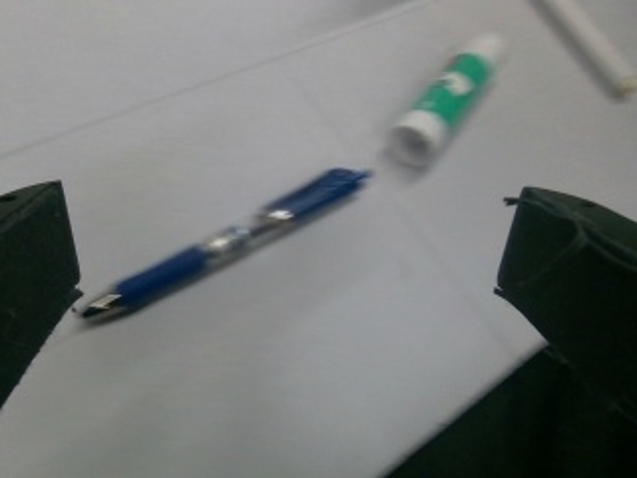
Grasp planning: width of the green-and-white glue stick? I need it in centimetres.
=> About 2.3 centimeters.
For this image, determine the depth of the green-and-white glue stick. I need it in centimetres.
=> About 20.9 centimeters.
